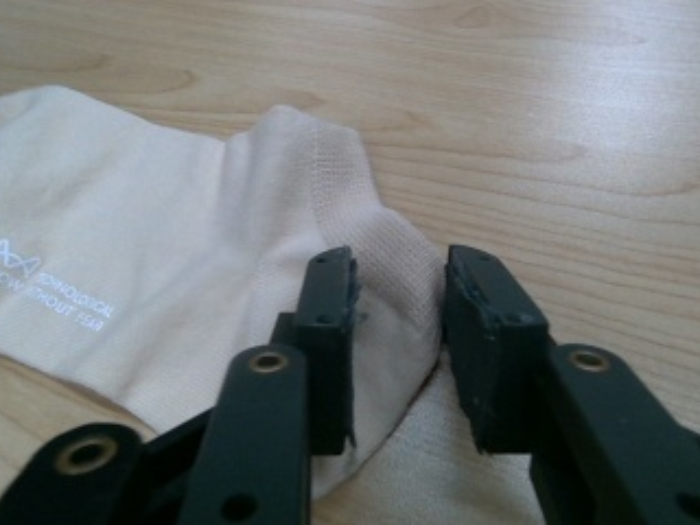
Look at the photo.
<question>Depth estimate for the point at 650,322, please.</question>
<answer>Roughly 106 millimeters from the viewpoint.</answer>
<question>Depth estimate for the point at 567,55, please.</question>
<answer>Roughly 158 millimeters from the viewpoint.</answer>
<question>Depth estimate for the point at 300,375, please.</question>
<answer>Roughly 66 millimeters from the viewpoint.</answer>
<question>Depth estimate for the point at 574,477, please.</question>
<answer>Roughly 61 millimeters from the viewpoint.</answer>
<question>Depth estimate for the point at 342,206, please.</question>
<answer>Roughly 111 millimeters from the viewpoint.</answer>
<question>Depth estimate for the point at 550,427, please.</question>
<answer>Roughly 68 millimeters from the viewpoint.</answer>
